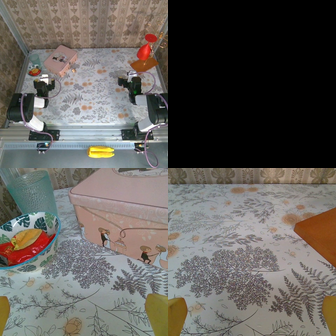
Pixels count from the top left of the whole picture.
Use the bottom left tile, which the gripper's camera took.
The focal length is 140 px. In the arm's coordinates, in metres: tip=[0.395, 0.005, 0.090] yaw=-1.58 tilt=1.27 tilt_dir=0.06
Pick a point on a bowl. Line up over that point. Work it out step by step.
Bowl: pixel (40, 263)
Going straight down, the gripper lands at: (91, 333)
Error right in the image ≈ -0.058 m
Error up in the image ≈ 0.078 m
Image right, in the arm's axes = (cos(yaw), sin(yaw)) = (cos(-1.58), sin(-1.58)) = (-0.009, -1.000)
Image up, in the arm's axes = (-sin(yaw), cos(yaw)) = (1.000, -0.009)
Move = error right × image right + error up × image up = -0.058 × (-0.009, -1.000) + 0.078 × (1.000, -0.009) = (0.079, 0.057) m
Target = tip + move = (0.395, 0.005) + (0.079, 0.057) = (0.474, 0.062) m
Distance to move = √(0.079² + 0.057²) = 0.097 m
Lined up already (within 0.02 m)? 0.097 ≥ 0.02, so no
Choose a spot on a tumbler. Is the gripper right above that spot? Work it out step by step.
Tumbler: pixel (33, 192)
Going straight down, the gripper lands at: (91, 333)
Error right in the image ≈ -0.066 m
Error up in the image ≈ 0.185 m
Image right, in the arm's axes = (cos(yaw), sin(yaw)) = (cos(-1.58), sin(-1.58)) = (-0.009, -1.000)
Image up, in the arm's axes = (-sin(yaw), cos(yaw)) = (1.000, -0.009)
Move = error right × image right + error up × image up = -0.066 × (-0.009, -1.000) + 0.185 × (1.000, -0.009) = (0.186, 0.064) m
Target = tip + move = (0.395, 0.005) + (0.186, 0.064) = (0.581, 0.069) m
Distance to move = √(0.186² + 0.064²) = 0.197 m
Lined up (within 0.02 m)? 0.197 ≥ 0.02, so no
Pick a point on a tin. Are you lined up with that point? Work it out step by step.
Tin: pixel (136, 213)
Going straight down, the gripper lands at: (91, 333)
Error right in the image ≈ 0.066 m
Error up in the image ≈ 0.084 m
Image right, in the arm's axes = (cos(yaw), sin(yaw)) = (cos(-1.58), sin(-1.58)) = (-0.009, -1.000)
Image up, in the arm's axes = (-sin(yaw), cos(yaw)) = (1.000, -0.009)
Move = error right × image right + error up × image up = 0.066 × (-0.009, -1.000) + 0.084 × (1.000, -0.009) = (0.083, -0.067) m
Target = tip + move = (0.395, 0.005) + (0.083, -0.067) = (0.478, -0.062) m
Distance to move = √(0.083² + (-0.067)²) = 0.107 m
Lined up (within 0.02 m)? 0.107 ≥ 0.02, so no
